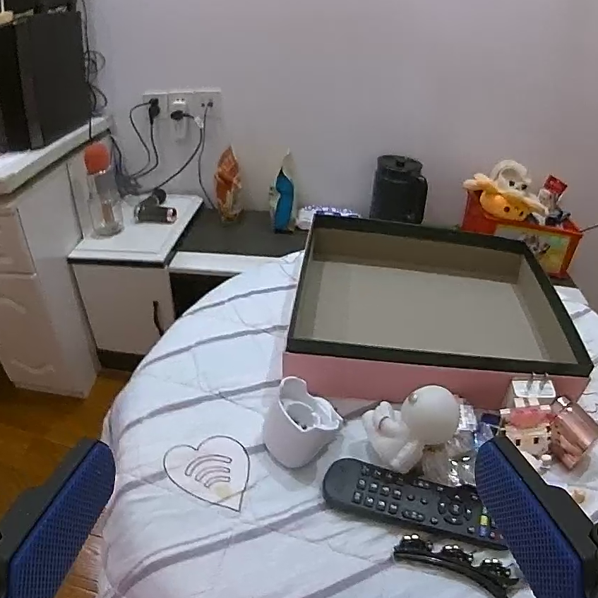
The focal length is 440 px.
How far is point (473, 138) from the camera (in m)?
1.150
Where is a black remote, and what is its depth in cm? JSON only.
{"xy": [354, 486], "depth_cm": 28.9}
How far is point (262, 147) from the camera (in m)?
1.240
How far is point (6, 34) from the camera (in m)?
0.725
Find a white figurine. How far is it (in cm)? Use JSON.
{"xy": [425, 419], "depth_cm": 28.8}
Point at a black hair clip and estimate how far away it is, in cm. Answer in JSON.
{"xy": [491, 575], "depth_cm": 23.0}
